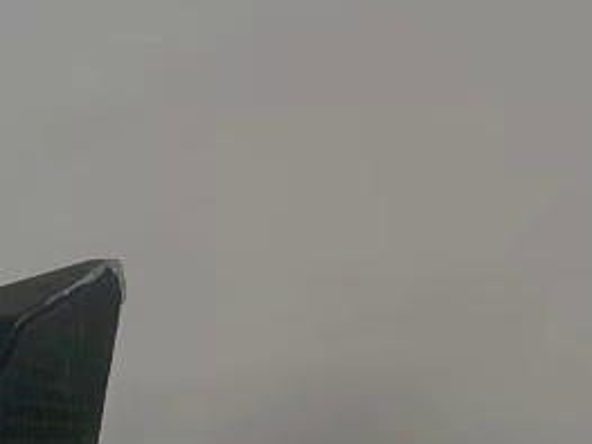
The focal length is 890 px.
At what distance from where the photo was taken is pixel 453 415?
11.6 centimetres

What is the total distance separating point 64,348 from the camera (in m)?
0.084

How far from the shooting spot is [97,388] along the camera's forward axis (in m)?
0.093

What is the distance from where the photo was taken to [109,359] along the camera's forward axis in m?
0.097
